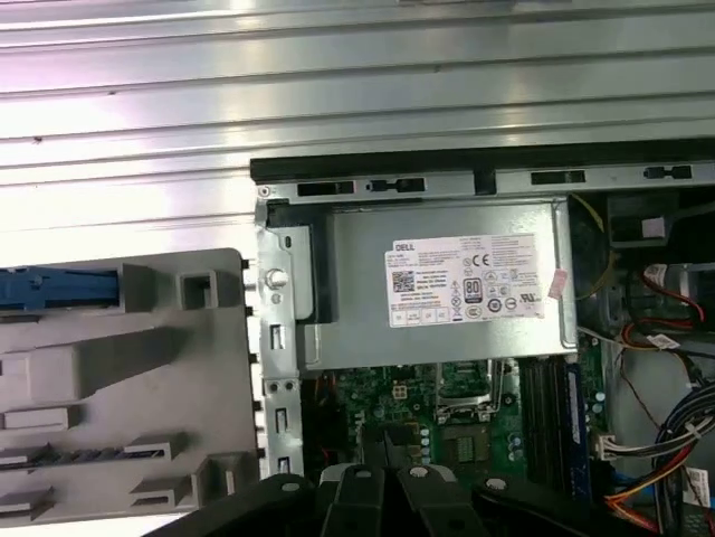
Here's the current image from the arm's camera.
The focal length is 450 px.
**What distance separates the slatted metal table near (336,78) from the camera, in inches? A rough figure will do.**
15 inches

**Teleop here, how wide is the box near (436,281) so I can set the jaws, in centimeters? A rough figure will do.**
8 centimeters

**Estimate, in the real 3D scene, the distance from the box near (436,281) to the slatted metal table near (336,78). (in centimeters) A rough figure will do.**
25 centimeters

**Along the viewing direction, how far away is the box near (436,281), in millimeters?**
219 millimeters

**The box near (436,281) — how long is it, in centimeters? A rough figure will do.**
11 centimeters

